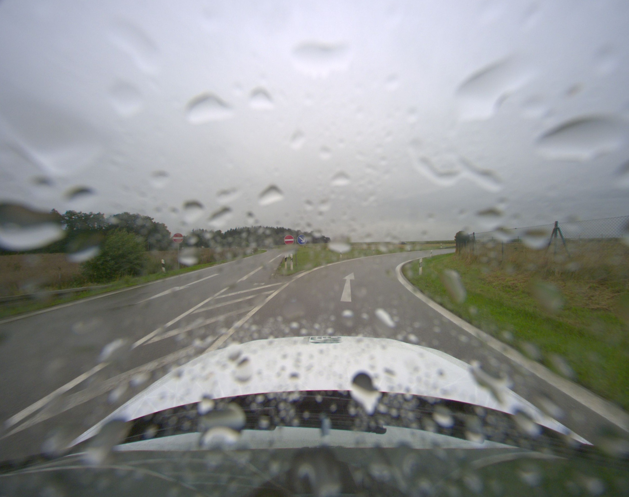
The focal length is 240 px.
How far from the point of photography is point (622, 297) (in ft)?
17.6

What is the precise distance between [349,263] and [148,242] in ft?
49.2

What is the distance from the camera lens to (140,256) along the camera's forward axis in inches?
605

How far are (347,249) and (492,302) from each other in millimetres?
35224

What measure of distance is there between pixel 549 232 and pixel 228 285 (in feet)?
39.0

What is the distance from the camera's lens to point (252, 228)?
17032 mm

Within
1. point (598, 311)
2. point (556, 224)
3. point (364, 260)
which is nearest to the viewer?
point (598, 311)

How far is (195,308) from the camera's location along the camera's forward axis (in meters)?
5.86

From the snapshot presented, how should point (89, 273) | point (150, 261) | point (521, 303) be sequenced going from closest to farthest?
1. point (521, 303)
2. point (89, 273)
3. point (150, 261)

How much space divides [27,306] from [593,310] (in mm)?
14059

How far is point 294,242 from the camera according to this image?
17.8 metres

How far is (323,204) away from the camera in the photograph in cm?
1771

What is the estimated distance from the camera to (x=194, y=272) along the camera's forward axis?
59.1ft

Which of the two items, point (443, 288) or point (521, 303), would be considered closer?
point (521, 303)

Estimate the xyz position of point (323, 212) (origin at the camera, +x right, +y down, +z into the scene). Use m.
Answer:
(0.38, -2.55, 17.65)

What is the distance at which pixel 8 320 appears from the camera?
546cm

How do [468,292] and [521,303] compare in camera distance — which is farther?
[468,292]

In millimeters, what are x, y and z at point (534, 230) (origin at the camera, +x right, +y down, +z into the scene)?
(8119, -622, 8844)

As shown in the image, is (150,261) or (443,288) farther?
(150,261)

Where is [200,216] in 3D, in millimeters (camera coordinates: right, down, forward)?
(-9160, -2334, 18132)

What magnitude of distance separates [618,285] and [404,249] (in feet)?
125

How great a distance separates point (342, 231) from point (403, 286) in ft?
29.4

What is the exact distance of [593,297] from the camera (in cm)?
576
